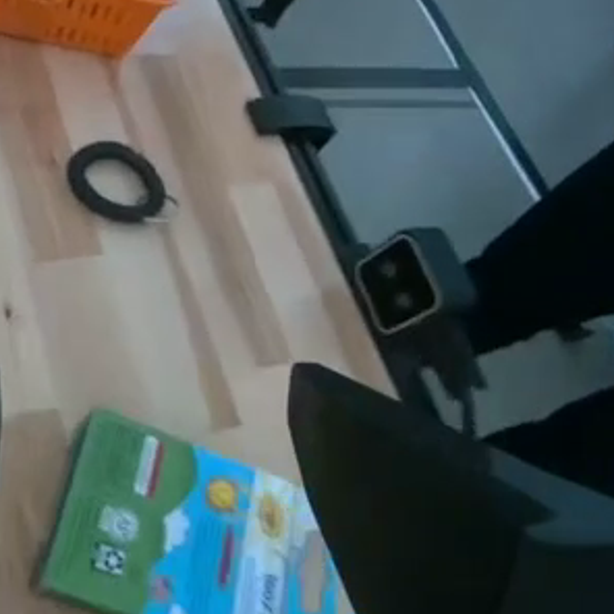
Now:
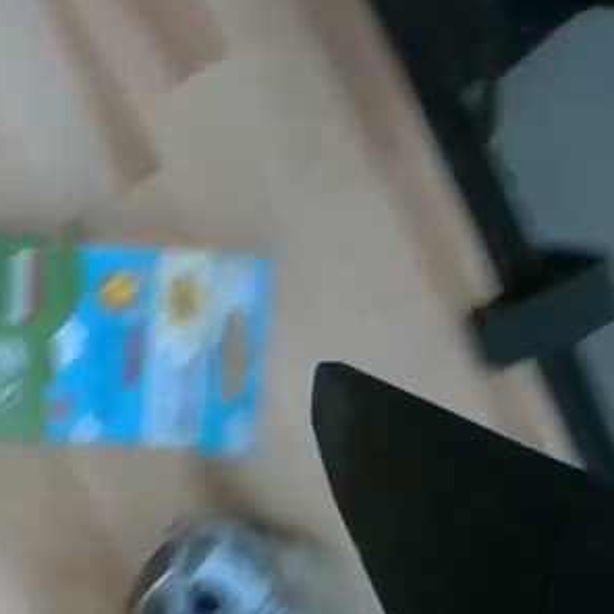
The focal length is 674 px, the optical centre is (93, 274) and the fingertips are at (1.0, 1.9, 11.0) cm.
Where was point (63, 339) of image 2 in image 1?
[169, 523]
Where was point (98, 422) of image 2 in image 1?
out of view
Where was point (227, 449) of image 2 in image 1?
out of view
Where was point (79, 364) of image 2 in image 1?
[181, 551]
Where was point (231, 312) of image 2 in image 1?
[308, 535]
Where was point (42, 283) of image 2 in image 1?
[160, 469]
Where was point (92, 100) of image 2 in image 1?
[199, 361]
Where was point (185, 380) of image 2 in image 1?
[267, 593]
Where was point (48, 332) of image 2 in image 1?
[163, 511]
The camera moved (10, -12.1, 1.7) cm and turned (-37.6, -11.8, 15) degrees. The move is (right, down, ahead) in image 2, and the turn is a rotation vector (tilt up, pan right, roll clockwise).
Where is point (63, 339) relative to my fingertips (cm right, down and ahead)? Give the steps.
Match in image 1: (169, 523)
Lens distortion: small
Corrected for the turn = (169, 523) rotated by (37.6, 11.8, -15) degrees = (322, 18)
Disparity in y = 18 − 339 = -321 px
Pixels from centre = 18 − 274 = -256 px
Depth = (focal length × move down − pixels from centre × move ahead) ÷ disparity = (674 × (-12.1) − (-256) × 1.7) ÷ (-321) = (-8155.4 − (-435.2)) ÷ (-321) = -7720.2 ÷ (-321) = 24.1 cm
Right of the camera = (x − centre x) × depth ÷ focal length = (63 − 93) × 24.1 ÷ 674 = -1.1 cm
Down from the camera = (y − centre y) × depth ÷ focal length = (339 − 274) × 24.1 ÷ 674 = 2.3 cm
Offset = (right, down, depth) − fingertips = (-1.1, 2.3, 24.1) − (1.0, 1.9, 11.0) = (-2.1, 0.4, 13.1) cm
Between the fingers? no
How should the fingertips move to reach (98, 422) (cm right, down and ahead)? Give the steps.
Match in image 1: out of view, so can't triangulate
Depth by eye ≈ 24.5 cm
Right of the camera = (x − centre x) × depth ÷ focal length = (98 − 93) × 24.5 ÷ 674 = 0.2 cm
Down from the camera = (y − centre y) × depth ÷ focal length = (422 − 274) × 24.5 ÷ 674 = 5.4 cm
Offset = (right, down, depth) − fingertips = (0.2, 5.4, 24.5) − (1.0, 1.9, 11.0) = (-0.8, 3.5, 13.5) cm
Between the fingers? no
